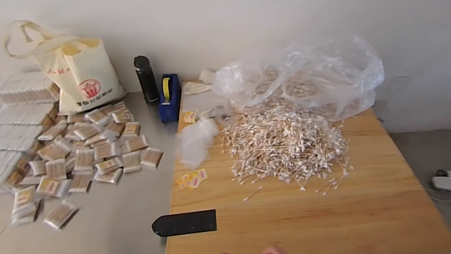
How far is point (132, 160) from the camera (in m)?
0.862
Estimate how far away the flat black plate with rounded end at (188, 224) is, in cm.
66.8
